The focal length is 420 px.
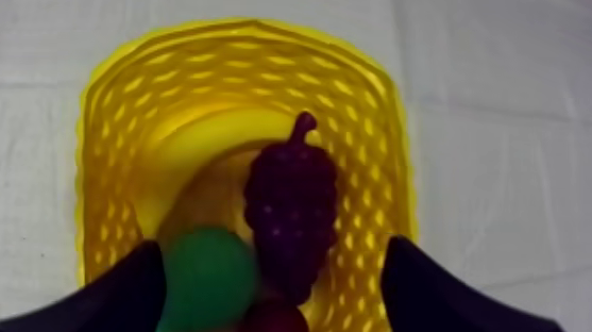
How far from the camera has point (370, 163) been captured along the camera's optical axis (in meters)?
0.266

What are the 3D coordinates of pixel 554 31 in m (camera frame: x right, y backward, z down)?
(0.323, -0.423, -0.167)

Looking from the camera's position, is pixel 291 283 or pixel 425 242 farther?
pixel 425 242

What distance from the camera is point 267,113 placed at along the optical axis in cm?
28.6

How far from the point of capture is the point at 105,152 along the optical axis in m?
0.206

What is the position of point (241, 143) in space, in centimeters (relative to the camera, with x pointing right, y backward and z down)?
(-3.7, -28.3, -1.6)

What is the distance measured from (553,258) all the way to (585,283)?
0.227 ft

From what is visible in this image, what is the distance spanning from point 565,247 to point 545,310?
0.233 ft

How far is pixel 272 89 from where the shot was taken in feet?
0.919

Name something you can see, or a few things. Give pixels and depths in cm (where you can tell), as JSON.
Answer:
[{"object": "small red fruit", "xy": [274, 328], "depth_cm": 25.7}, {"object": "pear", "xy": [206, 278]}, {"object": "yellow basket", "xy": [240, 42], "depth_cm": 23.2}]

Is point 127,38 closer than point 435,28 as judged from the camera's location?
Yes

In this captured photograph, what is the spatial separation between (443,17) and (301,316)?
0.310 metres

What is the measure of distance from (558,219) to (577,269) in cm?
6.5

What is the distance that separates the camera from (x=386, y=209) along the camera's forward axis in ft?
0.822

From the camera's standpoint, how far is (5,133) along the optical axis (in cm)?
26.6

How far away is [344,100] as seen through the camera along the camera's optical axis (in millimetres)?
272

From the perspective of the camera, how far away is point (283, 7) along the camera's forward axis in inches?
13.31

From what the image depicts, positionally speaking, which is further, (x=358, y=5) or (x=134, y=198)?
(x=358, y=5)
